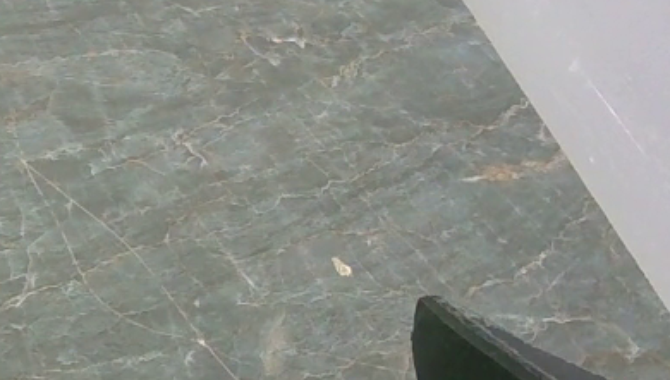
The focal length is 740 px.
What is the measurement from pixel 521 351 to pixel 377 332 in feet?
0.574

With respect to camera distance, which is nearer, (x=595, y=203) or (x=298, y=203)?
(x=298, y=203)

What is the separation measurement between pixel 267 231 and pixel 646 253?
0.672 feet

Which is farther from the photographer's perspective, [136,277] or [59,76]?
[59,76]

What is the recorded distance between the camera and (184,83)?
13.83 inches

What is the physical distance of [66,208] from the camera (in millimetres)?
277

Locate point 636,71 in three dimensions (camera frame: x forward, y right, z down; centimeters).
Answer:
(41.2, 15.0, -6.0)

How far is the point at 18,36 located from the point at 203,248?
0.145 metres

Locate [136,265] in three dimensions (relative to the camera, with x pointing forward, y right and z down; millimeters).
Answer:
(270, -74, 28)

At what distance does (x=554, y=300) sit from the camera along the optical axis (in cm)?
33.5

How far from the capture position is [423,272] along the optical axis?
0.319 meters

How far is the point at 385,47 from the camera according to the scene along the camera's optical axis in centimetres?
42.6

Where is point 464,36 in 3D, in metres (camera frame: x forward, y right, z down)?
(0.461, 0.073, -0.089)

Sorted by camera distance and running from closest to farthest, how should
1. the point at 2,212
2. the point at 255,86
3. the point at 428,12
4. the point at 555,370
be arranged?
the point at 555,370
the point at 2,212
the point at 255,86
the point at 428,12

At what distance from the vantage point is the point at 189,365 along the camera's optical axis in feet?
0.821

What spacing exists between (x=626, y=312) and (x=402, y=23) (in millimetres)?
203

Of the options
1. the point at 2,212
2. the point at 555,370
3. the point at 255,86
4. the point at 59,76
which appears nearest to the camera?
the point at 555,370

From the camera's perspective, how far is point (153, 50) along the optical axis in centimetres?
36.0

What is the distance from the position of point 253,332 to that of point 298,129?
0.118 m

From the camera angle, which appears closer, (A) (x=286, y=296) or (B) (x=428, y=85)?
(A) (x=286, y=296)

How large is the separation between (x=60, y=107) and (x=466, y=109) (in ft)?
0.693

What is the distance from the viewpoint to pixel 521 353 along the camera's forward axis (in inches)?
4.52

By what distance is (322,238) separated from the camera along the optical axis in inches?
12.30
